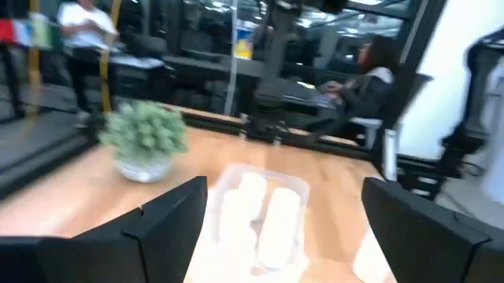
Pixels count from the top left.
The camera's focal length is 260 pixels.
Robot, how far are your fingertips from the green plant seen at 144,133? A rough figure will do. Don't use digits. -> Fifteen inches
